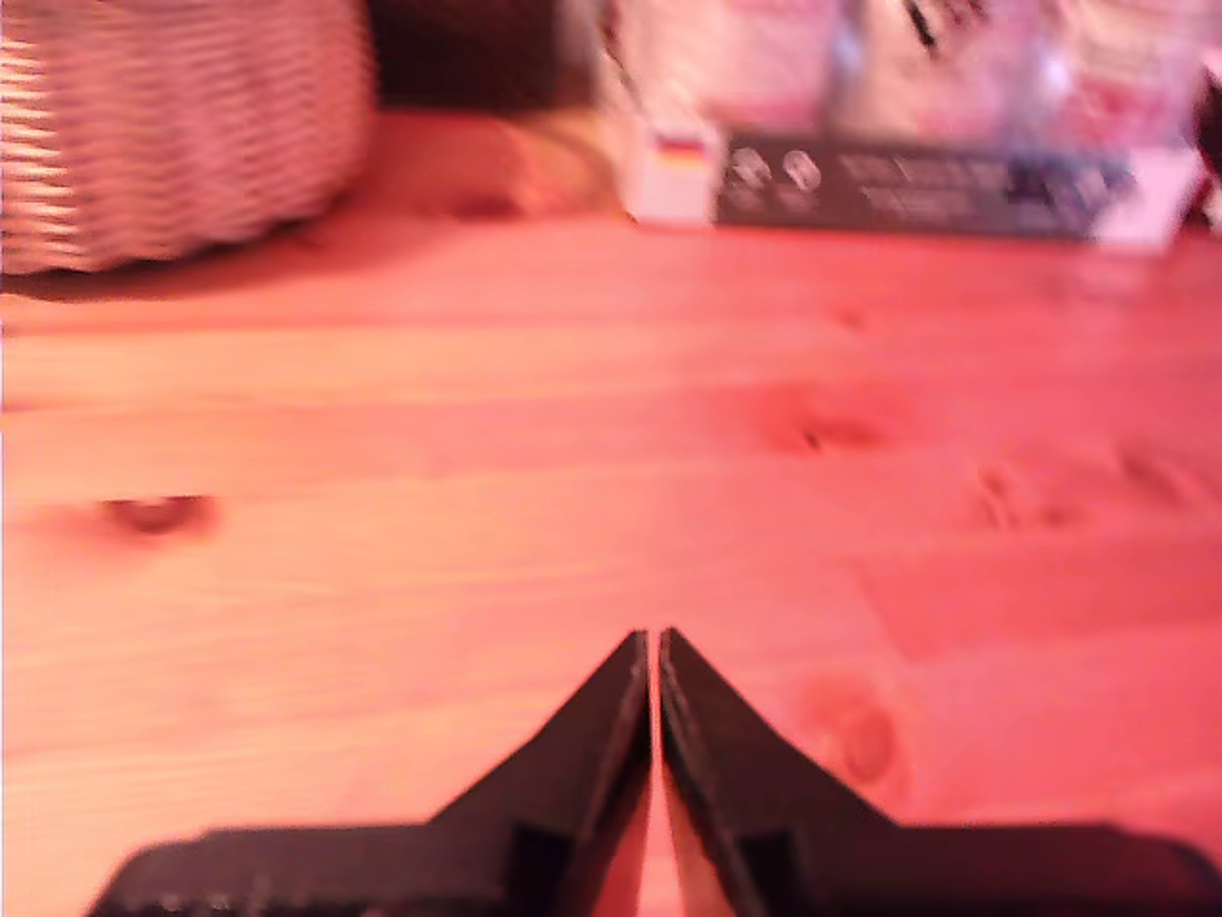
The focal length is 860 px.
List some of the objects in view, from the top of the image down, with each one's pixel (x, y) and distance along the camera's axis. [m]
1. clear plastic-wrapped jar: [749, 62], 0.402 m
2. clear plastic-wrapped jar: [928, 71], 0.416 m
3. clear plastic-wrapped jar: [1116, 73], 0.426 m
4. wicker basket: [130, 128], 0.323 m
5. black and white cardboard tray: [671, 169], 0.430 m

